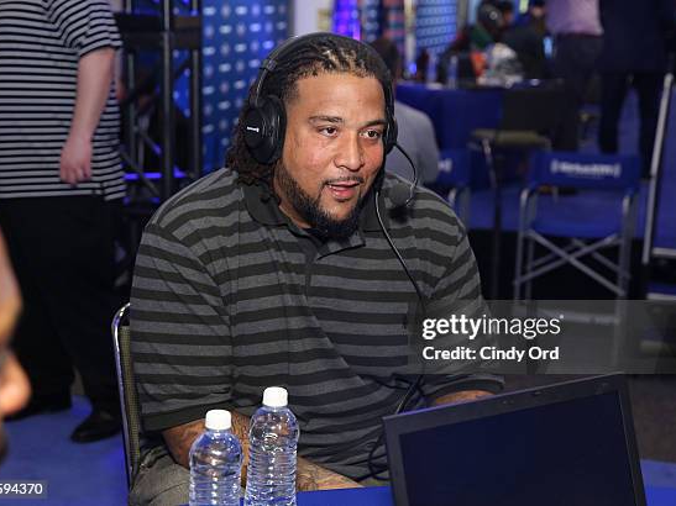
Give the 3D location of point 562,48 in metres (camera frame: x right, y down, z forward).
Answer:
(1.67, -1.52, 7.78)

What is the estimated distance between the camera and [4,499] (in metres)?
2.86

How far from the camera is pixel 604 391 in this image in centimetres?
126

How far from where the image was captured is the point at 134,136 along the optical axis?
15.2 ft

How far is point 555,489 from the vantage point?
3.95 feet

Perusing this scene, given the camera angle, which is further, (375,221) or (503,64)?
(503,64)

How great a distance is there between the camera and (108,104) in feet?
10.8

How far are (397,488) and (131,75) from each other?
3.95m

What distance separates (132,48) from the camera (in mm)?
4119

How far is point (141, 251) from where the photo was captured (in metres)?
1.77

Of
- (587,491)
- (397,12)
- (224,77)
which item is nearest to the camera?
(587,491)

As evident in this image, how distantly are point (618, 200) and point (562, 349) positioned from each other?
14.8 ft

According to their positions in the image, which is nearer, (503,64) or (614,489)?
(614,489)

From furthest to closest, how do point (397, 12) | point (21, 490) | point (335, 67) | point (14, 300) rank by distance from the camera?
point (397, 12) → point (21, 490) → point (335, 67) → point (14, 300)

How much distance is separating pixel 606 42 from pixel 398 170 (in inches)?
131

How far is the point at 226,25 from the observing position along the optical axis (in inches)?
270

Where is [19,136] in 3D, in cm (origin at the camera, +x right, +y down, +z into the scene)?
(-96, -35, 315)

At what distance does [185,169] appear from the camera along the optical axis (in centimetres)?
499

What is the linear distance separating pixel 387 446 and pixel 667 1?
5633 millimetres

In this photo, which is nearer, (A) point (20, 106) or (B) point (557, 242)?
(A) point (20, 106)

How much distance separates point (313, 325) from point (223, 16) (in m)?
5.32

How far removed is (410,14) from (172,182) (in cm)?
840

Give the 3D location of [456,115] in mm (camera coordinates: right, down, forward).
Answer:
(832, -966, 7370)
